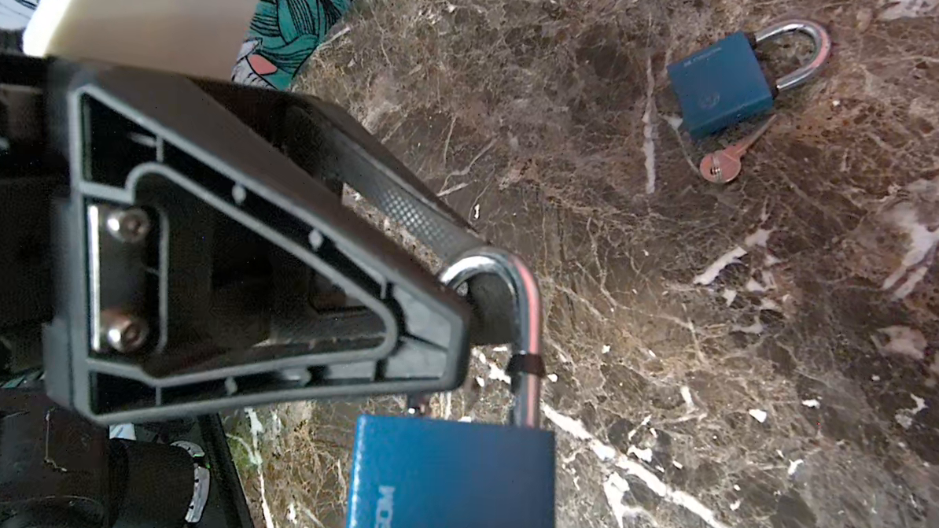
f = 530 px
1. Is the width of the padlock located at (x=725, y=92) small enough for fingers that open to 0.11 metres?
yes
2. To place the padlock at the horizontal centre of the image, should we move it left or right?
left
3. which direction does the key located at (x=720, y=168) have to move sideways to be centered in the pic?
left
